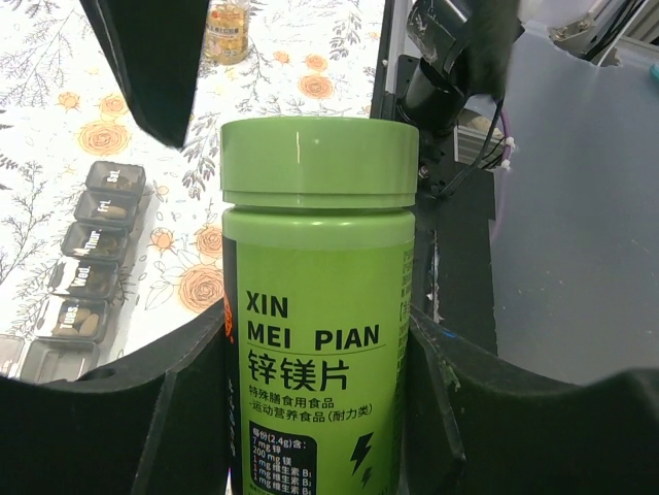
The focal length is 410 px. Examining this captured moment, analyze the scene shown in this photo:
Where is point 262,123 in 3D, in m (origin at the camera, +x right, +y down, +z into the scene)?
(-0.012, -0.026, 0.082)

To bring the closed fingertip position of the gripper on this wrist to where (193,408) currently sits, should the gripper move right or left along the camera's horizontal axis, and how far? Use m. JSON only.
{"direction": "left", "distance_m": 0.026}

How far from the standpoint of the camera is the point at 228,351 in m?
0.10

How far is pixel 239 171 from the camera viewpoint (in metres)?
0.09

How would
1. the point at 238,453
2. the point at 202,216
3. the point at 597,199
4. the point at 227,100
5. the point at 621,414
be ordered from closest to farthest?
the point at 621,414, the point at 238,453, the point at 202,216, the point at 227,100, the point at 597,199

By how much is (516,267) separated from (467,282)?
0.192ft

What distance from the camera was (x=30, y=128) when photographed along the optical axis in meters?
0.34

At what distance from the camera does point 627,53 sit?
61.5 centimetres

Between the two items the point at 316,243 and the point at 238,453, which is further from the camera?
the point at 238,453

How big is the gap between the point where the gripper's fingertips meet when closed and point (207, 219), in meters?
0.21

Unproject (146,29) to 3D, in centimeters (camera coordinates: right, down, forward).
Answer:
(-4.1, -5.2, 9.4)

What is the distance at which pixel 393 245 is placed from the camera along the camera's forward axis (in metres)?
0.09

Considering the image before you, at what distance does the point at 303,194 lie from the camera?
8.2 cm

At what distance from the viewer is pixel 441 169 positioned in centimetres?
40.7

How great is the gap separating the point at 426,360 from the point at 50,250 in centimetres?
30.6

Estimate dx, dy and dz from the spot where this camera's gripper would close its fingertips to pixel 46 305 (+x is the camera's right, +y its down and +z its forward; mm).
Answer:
(-176, 17, 108)

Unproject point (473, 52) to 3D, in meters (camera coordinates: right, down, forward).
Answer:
(0.124, -0.162, 0.326)

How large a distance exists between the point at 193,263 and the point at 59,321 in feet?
0.32

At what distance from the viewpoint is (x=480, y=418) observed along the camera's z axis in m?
0.06

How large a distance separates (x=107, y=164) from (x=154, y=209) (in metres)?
0.05

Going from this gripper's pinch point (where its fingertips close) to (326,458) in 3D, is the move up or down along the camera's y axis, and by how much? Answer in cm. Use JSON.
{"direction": "down", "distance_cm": 2.9}

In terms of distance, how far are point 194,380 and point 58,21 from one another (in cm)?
48.5

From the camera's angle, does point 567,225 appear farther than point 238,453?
Yes

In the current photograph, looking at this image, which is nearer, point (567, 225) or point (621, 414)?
point (621, 414)

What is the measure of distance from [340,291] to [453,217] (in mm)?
332

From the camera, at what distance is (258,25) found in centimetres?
47.3

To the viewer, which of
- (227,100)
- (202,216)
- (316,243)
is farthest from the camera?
(227,100)
